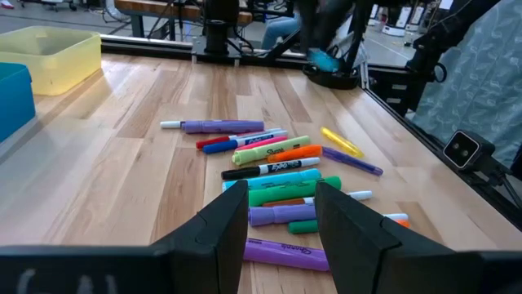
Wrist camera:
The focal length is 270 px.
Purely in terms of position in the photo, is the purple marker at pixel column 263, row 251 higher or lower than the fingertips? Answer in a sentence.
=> In the photo, the purple marker at pixel column 263, row 251 appears lower than the fingertips.
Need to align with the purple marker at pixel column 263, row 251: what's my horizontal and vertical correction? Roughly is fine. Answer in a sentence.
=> The move is 0.01 metres to the left and 0.11 metres down.
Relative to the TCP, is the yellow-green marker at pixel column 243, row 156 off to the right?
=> Nope.
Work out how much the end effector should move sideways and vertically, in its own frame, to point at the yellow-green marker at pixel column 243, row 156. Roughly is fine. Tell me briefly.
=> You'd move 0.04 metres to the left and 0.07 metres down.
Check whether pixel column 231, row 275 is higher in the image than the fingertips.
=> Nope.
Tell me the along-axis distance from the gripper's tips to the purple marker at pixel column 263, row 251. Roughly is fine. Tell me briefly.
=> About 0.09 metres.
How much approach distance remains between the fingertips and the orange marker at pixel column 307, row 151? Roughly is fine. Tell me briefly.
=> 0.26 metres.
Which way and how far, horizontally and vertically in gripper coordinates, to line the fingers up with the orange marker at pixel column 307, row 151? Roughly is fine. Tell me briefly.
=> Move 0.05 metres to the right and 0.08 metres down.
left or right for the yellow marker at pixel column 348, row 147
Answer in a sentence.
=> It's right for the yellow marker at pixel column 348, row 147.
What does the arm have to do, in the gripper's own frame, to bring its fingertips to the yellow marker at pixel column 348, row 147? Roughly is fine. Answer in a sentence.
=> Shift 0.12 metres to the right, 0.08 metres down and 0.28 metres forward.
